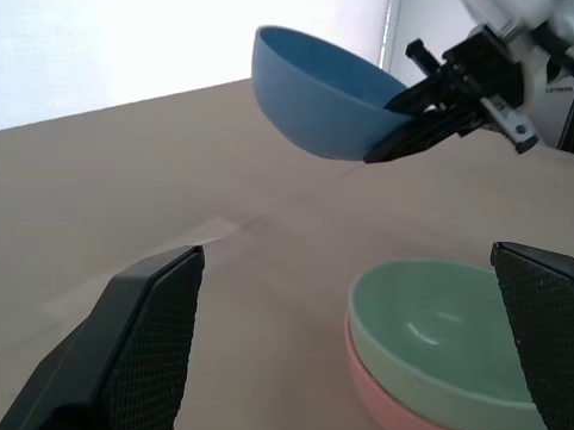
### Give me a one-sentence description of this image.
A black robot gripper holds a tilted blue bowl above a table where a green bowl sits nested in a pink one, with two dark gripper fingers at the edges of the view.

### distance from camera to the spot at pixel (307, 60)?
approximately 0.366 m

### Who's farther from the camera here, the spot at pixel (481, 83) or the spot at pixel (192, 272)?
the spot at pixel (481, 83)

### Find the distance between the blue bowl near (318, 93) and the green bowl near (450, 330).
approximately 0.178 m

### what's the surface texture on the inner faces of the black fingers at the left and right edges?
fine ridged or grid-like texture

### Does the green bowl near (450, 330) appear closer to the camera than the spot at pixel (382, 396) in this picture? Yes or no?
no

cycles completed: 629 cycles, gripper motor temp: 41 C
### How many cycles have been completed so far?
629 cycles

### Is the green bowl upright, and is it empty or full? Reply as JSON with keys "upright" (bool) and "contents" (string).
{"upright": true, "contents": "empty"}

